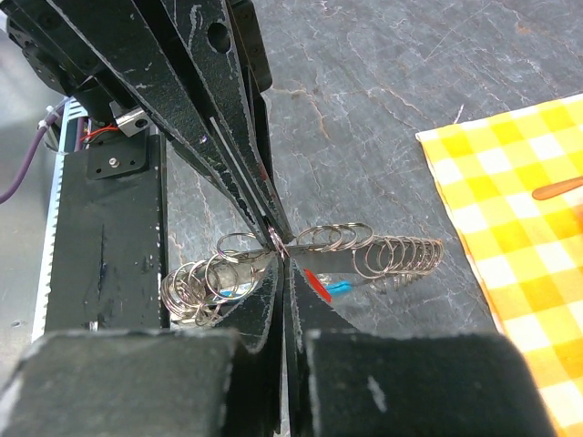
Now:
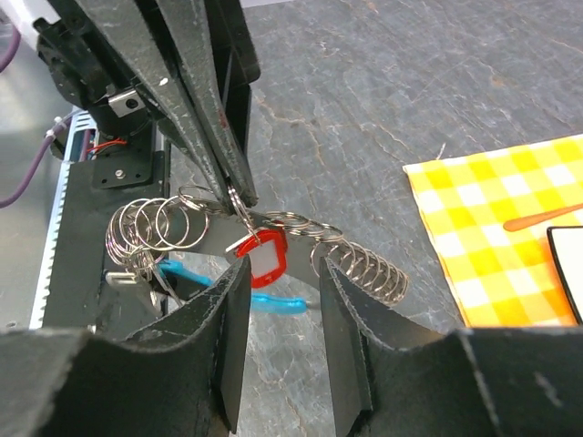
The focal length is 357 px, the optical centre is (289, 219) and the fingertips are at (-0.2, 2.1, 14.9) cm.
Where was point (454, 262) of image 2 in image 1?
[475, 238]
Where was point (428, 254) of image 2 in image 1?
[446, 230]
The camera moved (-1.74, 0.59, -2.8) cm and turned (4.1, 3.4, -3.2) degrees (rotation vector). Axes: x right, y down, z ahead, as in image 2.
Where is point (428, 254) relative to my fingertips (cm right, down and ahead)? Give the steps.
Match in image 1: (446, 230)
Lens distortion: small
Without the rotation = (446, 230) rotated by (-4.1, -3.4, 3.2) degrees = (421, 263)
Parallax in y = 263 − 254 = 9 px, too small to triangulate
Estimated depth ≈ 35.6 cm
Right of the camera = (x − centre x) × depth ÷ focal length = (428 − 289) × 35.6 ÷ 357 = 13.9 cm
Down from the camera = (y − centre y) × depth ÷ focal length = (254 − 219) × 35.6 ÷ 357 = 3.5 cm
Offset = (right, down, depth) − fingertips = (13.9, 3.5, 35.6) − (-0.2, 2.1, 14.9) = (14.1, 1.4, 20.7) cm
Is that point where the fingertips would close? no
